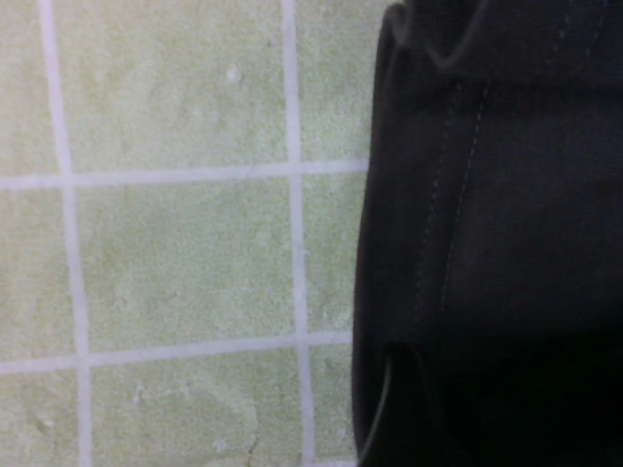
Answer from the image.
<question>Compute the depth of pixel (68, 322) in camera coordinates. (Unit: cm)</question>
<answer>12.8 cm</answer>
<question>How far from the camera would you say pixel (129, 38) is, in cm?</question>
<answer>11.6 cm</answer>
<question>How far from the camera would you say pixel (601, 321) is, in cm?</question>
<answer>12.2 cm</answer>
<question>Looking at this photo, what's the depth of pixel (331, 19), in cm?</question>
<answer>11.7 cm</answer>
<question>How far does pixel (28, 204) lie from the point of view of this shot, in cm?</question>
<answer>12.2 cm</answer>
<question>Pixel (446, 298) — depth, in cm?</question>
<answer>12.3 cm</answer>
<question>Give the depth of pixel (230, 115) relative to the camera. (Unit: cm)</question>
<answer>12.0 cm</answer>
